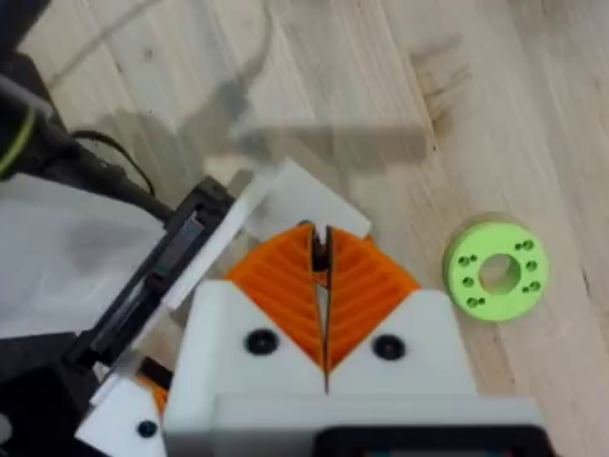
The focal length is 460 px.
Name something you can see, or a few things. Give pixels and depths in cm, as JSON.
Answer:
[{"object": "holder", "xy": [296, 191], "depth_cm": 21.9}]

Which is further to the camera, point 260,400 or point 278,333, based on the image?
point 278,333

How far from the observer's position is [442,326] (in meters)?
0.14

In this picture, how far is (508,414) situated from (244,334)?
0.07 metres

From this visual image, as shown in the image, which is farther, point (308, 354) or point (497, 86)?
point (497, 86)

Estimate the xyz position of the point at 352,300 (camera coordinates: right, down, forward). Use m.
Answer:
(0.016, 0.024, 0.154)

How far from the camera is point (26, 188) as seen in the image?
0.465 ft

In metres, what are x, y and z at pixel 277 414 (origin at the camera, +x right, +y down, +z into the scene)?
(-0.006, 0.041, 0.103)

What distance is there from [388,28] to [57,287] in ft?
1.06

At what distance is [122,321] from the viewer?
21.1cm

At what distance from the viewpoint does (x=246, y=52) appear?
1.251 feet

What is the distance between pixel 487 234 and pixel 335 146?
0.15 metres

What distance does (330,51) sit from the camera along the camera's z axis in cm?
38.3

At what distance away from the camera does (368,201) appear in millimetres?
405

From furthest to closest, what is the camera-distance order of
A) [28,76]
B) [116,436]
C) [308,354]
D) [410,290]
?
[28,76] > [116,436] > [410,290] > [308,354]

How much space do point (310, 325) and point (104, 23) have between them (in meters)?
0.34

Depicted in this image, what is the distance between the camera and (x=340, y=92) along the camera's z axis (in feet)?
1.27

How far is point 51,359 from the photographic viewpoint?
1.39 m
